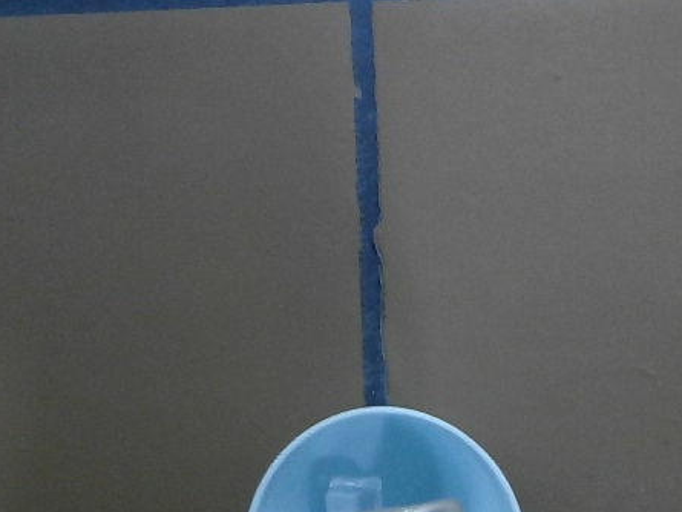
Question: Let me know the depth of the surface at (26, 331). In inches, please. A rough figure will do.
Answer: 11 in.

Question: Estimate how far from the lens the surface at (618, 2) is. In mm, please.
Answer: 292 mm.

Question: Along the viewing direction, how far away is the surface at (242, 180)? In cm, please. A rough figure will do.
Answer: 29 cm.

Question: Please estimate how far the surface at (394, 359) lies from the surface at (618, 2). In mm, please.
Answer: 175 mm.

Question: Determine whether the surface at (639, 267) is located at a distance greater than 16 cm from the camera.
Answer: Yes.

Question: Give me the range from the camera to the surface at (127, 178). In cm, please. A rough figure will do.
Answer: 29 cm.

